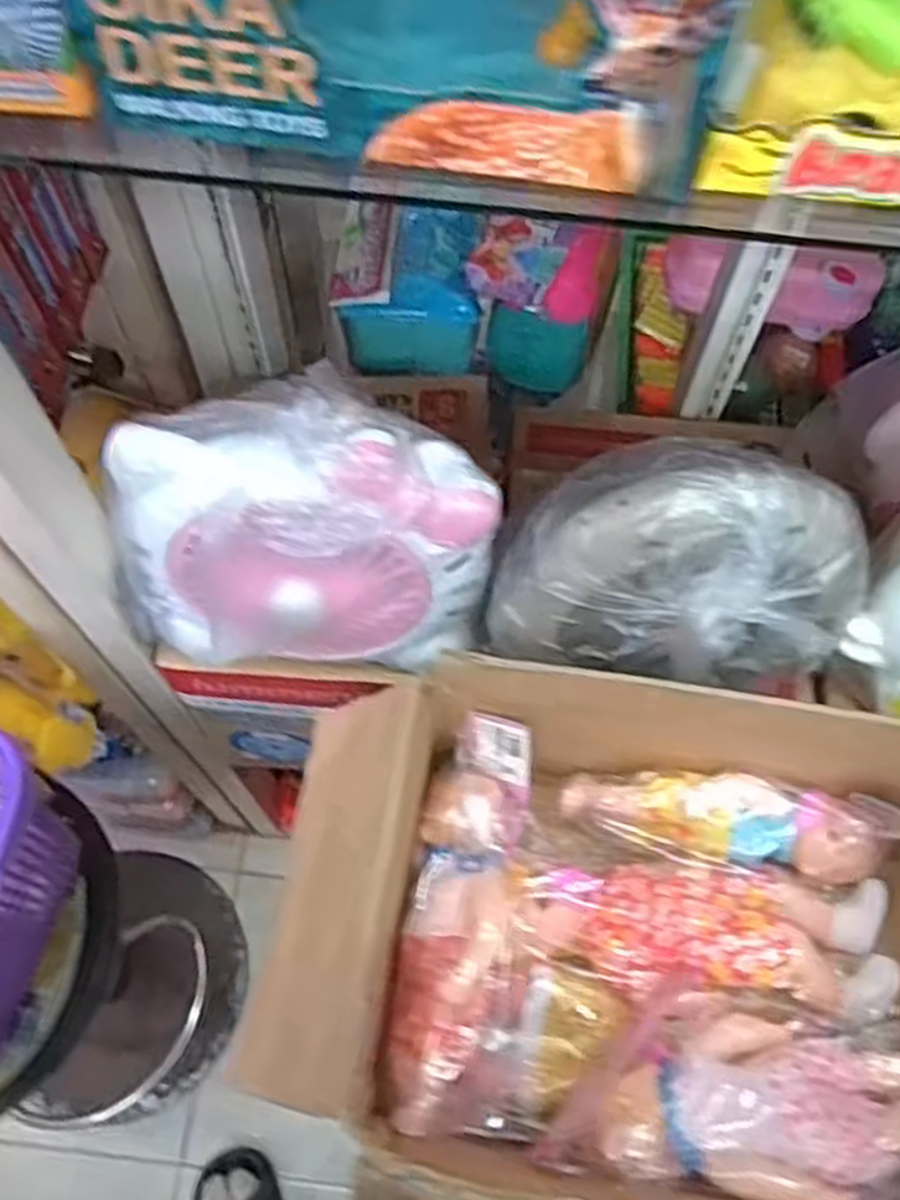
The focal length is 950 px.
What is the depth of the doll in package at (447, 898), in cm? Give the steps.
Opposite edges: (487, 713), (431, 1134)
Physical size ≈ 30.5 cm
Size in pixels = √((487 - 431)² + (1134 - 713)²) = 425 px
Distance from the camera = focal length × physical size / size in pixels = 950 × 30.5 / 425 = 68.2 cm
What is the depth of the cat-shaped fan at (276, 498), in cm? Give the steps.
Opposite edges: (108, 515), (500, 515)
Physical size ≈ 27.4 cm
Size in pixels = 500 - 108 = 392 px
Distance from the camera = focal length × physical size / size in pixels = 950 × 27.4 / 392 = 66.4 cm
